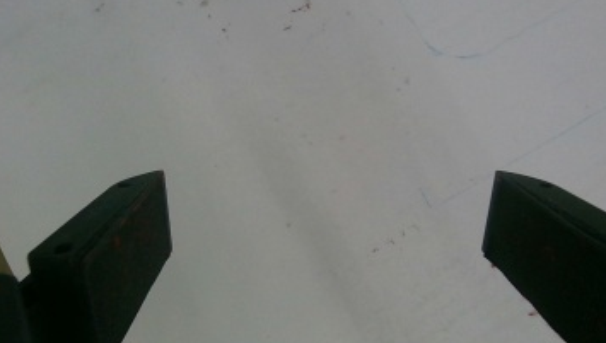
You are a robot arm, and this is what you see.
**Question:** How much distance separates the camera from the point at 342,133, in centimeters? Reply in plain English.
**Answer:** The point at 342,133 is at a depth of 24.0 centimeters.

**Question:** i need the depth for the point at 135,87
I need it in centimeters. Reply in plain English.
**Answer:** The range from the camera to the point at 135,87 is 23.2 centimeters.

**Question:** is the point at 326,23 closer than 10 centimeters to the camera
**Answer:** no

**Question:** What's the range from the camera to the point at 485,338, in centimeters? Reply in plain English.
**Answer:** The camera is separated from the point at 485,338 by 24.2 centimeters.

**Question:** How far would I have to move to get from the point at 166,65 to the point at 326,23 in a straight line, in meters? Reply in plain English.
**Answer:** Going straight from the point at 166,65 to the point at 326,23 covers 0.108 meters.

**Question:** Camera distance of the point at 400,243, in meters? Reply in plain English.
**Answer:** The range from the camera to the point at 400,243 is 0.240 meters.

